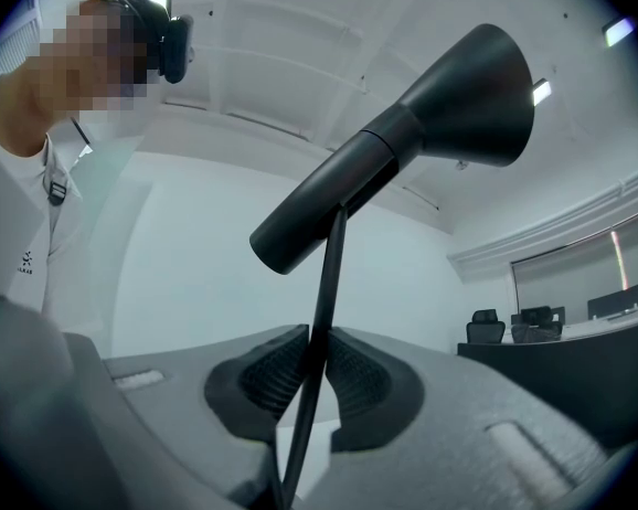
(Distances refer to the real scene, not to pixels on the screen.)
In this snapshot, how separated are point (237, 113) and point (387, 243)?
8.720 ft

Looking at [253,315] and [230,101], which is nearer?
[253,315]

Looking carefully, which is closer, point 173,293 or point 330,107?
point 173,293

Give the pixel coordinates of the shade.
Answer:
(445, 98)

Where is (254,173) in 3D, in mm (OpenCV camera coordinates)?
(-635, -798, 1469)

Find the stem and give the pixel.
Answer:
(322, 309)

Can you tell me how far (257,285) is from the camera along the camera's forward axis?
121.6 centimetres

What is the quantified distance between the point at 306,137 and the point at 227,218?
5.532 ft

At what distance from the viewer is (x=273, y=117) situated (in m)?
1.870

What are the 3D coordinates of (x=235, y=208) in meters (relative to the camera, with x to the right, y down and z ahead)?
(-0.718, -0.401, 1.308)

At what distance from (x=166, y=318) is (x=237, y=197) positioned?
3.715ft

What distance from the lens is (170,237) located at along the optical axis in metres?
1.030

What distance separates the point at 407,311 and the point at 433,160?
6.935ft

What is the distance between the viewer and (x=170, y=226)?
1.047m

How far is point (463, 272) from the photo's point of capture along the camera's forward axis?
2.413m

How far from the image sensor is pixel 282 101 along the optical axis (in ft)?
5.354

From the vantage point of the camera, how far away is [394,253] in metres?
1.877

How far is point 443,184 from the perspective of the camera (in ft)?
8.153

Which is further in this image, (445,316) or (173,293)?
(445,316)
